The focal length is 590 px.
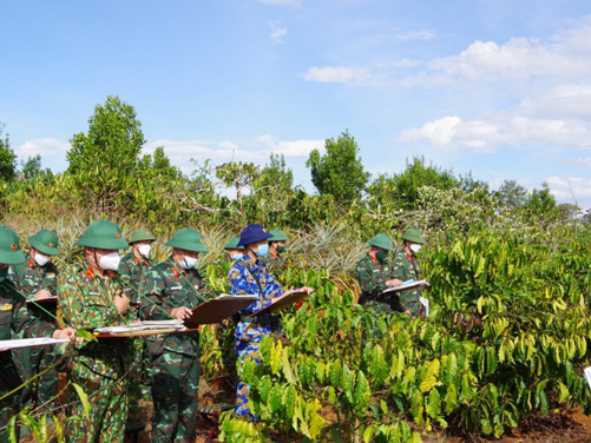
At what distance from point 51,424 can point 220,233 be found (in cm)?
590

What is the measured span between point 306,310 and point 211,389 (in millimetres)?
3466

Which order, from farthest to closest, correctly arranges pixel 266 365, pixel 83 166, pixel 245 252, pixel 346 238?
pixel 83 166 → pixel 346 238 → pixel 245 252 → pixel 266 365

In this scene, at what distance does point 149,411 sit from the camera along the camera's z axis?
610 centimetres

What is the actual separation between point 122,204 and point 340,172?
52.7 feet

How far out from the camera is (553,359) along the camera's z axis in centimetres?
462

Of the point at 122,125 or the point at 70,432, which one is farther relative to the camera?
the point at 122,125

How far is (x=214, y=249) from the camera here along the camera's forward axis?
9.10 metres

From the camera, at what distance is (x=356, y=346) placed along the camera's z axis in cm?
358

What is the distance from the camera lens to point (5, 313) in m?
3.32

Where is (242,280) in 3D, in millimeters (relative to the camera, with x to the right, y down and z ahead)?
(-473, 528, 5204)

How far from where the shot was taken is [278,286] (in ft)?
17.3

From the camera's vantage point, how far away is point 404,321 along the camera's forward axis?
4.15 m

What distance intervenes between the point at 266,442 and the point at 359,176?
75.8 feet

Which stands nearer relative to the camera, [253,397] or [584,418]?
[253,397]

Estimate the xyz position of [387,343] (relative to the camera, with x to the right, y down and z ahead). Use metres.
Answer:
(0.54, 0.72, 3.55)

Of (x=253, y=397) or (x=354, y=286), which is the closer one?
(x=253, y=397)

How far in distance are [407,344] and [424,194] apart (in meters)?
12.1

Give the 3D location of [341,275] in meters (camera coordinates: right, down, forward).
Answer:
(0.71, 0.85, 9.36)

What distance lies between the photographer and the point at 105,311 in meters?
3.67

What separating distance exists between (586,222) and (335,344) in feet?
43.3

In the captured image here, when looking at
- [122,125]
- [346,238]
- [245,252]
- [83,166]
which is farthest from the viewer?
[122,125]

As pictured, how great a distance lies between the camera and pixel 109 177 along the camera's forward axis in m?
11.2
